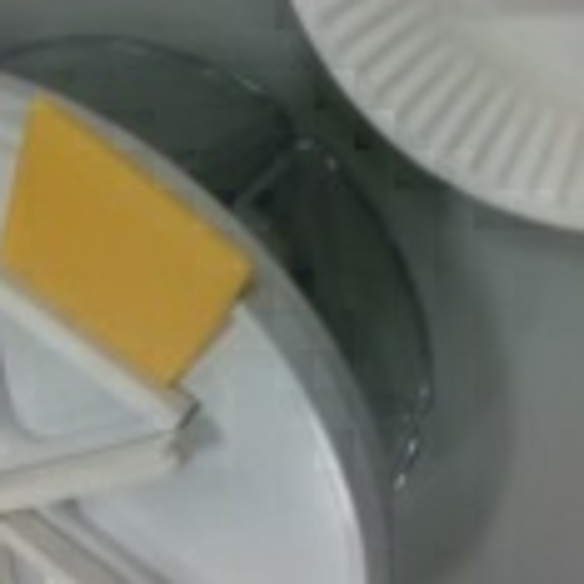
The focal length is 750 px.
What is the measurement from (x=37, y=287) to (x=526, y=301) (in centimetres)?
16.0

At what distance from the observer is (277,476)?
21.8 cm

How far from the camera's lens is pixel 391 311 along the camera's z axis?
0.903 ft

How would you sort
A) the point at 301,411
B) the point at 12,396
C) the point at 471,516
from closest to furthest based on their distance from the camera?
the point at 301,411, the point at 12,396, the point at 471,516

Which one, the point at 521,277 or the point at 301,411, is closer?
the point at 301,411

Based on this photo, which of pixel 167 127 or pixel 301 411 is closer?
pixel 301 411

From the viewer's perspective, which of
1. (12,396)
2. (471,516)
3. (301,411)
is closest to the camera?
(301,411)

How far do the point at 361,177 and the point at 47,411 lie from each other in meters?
0.131

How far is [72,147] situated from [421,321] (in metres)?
0.139

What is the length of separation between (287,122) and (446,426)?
0.429 feet

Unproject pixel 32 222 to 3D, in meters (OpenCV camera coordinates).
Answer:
(-0.070, -0.019, 0.210)

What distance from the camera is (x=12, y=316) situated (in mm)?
225

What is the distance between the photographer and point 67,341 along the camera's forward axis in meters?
0.220

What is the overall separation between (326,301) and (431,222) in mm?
49

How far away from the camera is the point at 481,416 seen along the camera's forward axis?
0.934ft

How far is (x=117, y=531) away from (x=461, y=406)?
0.436 feet

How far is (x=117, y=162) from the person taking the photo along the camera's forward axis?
187mm

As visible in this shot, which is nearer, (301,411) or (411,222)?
(301,411)

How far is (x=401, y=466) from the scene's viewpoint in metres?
0.291

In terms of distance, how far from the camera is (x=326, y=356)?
0.663ft

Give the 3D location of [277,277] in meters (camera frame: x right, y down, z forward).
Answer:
(-0.004, -0.004, 0.200)

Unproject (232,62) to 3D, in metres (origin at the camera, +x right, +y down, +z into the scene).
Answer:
(-0.021, -0.079, 0.266)

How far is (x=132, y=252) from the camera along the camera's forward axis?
0.197 meters
